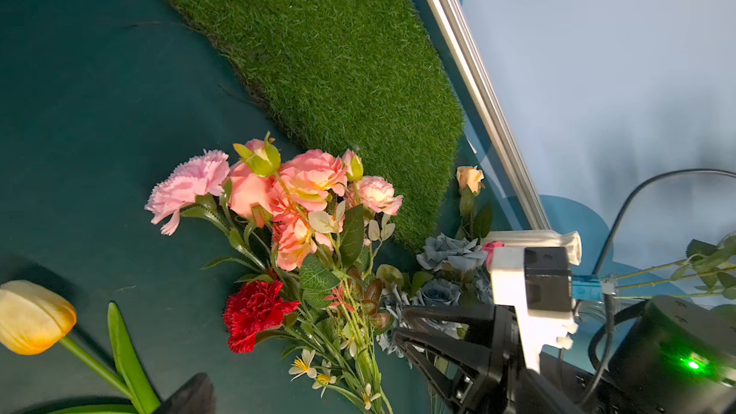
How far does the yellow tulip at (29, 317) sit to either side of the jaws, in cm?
It comes to 20.5cm to the left.
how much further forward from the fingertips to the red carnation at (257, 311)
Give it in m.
0.127m or so.
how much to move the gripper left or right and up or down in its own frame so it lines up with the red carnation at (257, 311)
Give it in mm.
To center the red carnation at (257, 311) on the tool axis, the gripper moves 90mm to the left and 104mm down.
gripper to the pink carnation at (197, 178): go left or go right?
Left for the pink carnation at (197, 178).
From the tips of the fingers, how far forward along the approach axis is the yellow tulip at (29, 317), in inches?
2.9in ahead.
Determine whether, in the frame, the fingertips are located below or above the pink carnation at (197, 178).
In the frame, the fingertips are below the pink carnation at (197, 178).
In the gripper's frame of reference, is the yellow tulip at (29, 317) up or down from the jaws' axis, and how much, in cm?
For the arm to point straight at the yellow tulip at (29, 317), its up/down shift in the end effector's frame is 5.3cm down.
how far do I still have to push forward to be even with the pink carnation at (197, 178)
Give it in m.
Around 0.144m to go.
